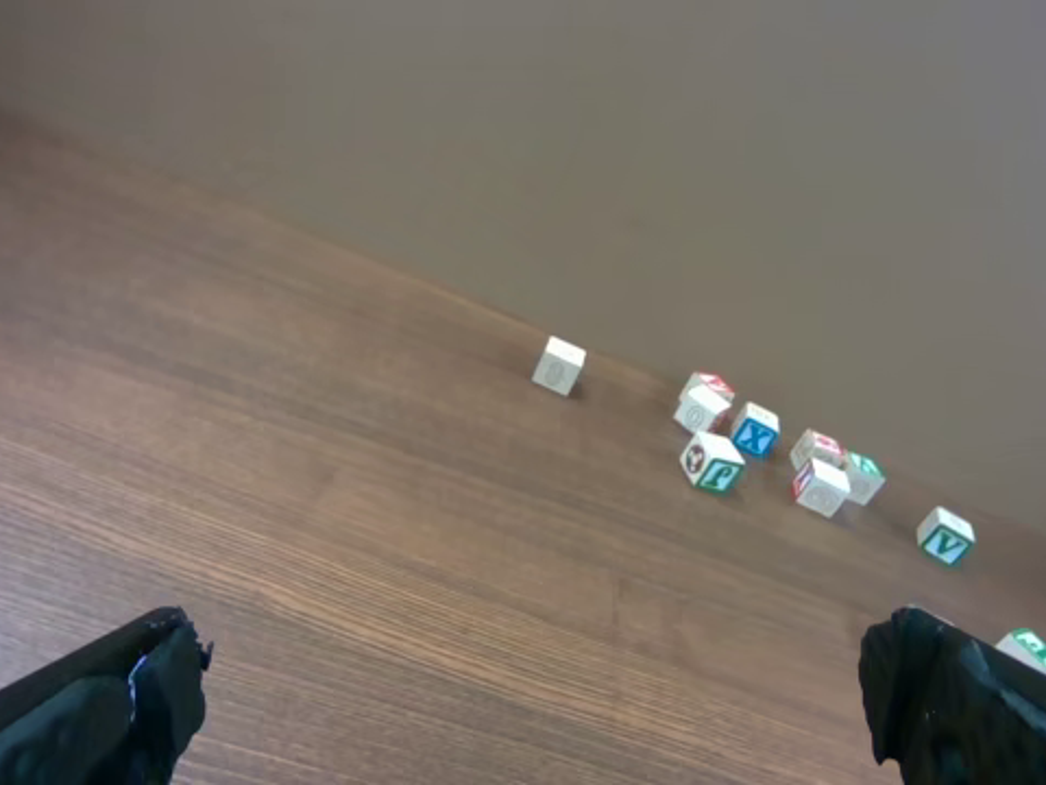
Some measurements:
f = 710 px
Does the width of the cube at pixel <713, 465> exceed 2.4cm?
yep

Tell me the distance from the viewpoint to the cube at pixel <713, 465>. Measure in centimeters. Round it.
50cm

